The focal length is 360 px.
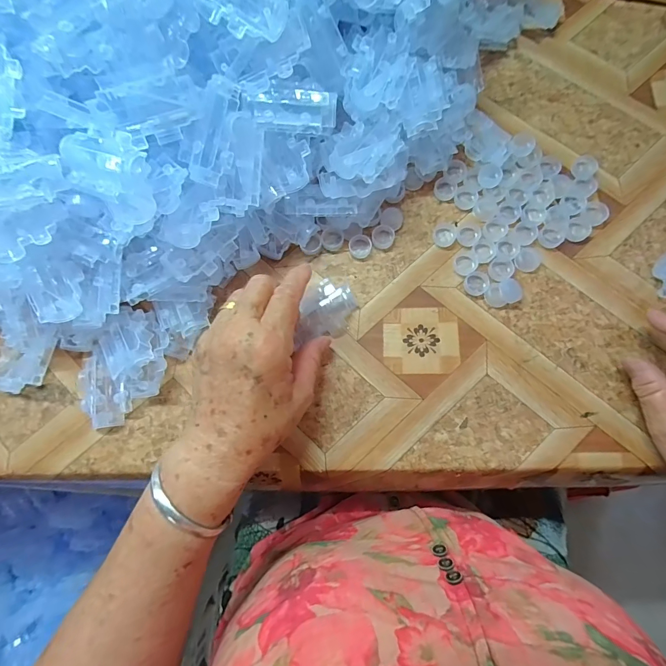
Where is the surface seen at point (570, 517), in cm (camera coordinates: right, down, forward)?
(68.2, 53.1, 104.2)

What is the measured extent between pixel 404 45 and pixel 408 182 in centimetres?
10.3

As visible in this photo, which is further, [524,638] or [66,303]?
[66,303]

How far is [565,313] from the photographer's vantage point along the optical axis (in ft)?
1.012

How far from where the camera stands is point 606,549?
0.988 meters

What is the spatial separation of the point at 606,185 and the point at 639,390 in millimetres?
192

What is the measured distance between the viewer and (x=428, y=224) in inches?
13.14

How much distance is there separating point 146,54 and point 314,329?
22.2 centimetres

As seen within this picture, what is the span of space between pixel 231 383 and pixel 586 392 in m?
0.274

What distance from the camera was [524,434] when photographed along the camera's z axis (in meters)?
0.286

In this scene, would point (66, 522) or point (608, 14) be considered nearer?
point (608, 14)

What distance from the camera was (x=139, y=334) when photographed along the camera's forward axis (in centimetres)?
28.7

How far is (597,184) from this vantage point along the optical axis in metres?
0.332

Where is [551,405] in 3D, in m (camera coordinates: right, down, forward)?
(0.175, 0.058, 0.289)

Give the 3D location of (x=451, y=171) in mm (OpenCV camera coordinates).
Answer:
(113, -153, 345)

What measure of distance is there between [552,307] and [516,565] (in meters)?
0.205

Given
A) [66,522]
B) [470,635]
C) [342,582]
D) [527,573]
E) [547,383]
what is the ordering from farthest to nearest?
[66,522], [547,383], [527,573], [342,582], [470,635]

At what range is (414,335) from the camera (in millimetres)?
310

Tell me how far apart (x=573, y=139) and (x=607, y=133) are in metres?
0.035

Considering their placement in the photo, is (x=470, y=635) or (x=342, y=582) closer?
(x=470, y=635)

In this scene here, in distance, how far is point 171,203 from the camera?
25.9 centimetres

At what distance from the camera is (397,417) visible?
0.294 meters

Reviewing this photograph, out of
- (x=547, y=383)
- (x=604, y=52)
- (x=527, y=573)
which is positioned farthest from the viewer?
(x=604, y=52)
